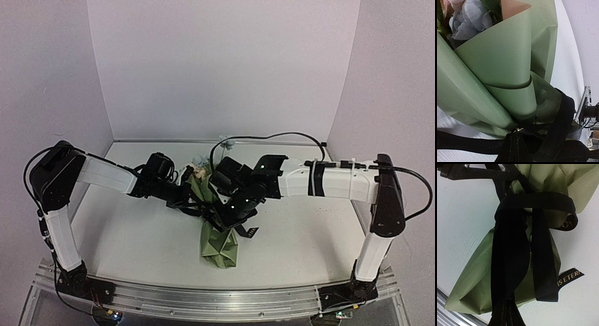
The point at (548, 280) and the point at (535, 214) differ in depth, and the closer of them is the point at (548, 280).
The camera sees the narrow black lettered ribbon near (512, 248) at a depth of 108 mm.
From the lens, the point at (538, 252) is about 119 mm away.
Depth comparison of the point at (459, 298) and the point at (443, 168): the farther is the point at (459, 298).
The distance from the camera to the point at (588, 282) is 206 mm.
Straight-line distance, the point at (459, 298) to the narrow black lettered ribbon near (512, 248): 90 mm.
